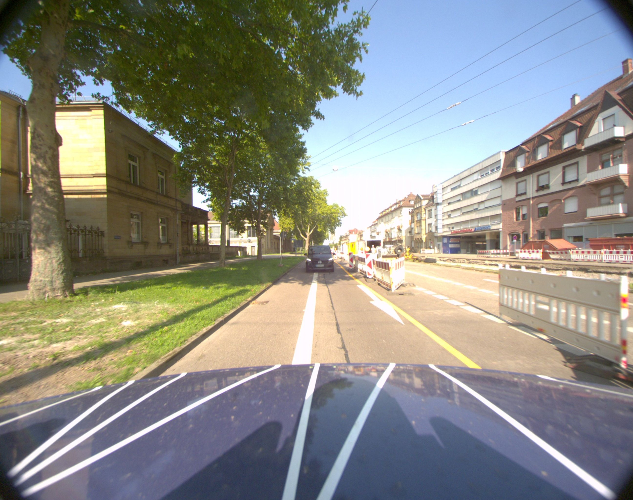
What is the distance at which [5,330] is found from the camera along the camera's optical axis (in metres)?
4.14

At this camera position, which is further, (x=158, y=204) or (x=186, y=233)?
(x=186, y=233)

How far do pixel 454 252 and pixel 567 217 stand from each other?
23.5 m

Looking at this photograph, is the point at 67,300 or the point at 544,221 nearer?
the point at 67,300

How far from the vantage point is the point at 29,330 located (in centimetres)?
418

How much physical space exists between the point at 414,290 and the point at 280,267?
1152 centimetres

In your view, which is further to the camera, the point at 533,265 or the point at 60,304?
the point at 533,265

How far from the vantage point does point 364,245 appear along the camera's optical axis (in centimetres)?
3099

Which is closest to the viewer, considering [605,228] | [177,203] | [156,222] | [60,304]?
[60,304]

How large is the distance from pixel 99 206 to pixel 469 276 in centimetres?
2033

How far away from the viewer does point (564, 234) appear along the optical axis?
25460 mm

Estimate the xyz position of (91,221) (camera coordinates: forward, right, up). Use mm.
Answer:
(12630, -12832, 1752)

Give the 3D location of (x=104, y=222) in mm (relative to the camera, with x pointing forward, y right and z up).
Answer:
(12649, -12111, 1721)

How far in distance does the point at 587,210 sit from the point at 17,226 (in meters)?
43.9

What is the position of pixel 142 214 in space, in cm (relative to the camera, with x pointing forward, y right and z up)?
(1529, -1205, 264)

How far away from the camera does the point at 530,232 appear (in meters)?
29.5

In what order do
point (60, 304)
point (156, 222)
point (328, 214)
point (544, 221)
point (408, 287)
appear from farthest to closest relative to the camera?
1. point (328, 214)
2. point (544, 221)
3. point (156, 222)
4. point (408, 287)
5. point (60, 304)

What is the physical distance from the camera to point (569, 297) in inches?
116

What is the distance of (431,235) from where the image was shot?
183 feet

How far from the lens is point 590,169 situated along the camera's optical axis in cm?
2295

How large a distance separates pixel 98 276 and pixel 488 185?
48895mm

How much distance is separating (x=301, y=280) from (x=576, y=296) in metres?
10.3

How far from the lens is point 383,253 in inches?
1025
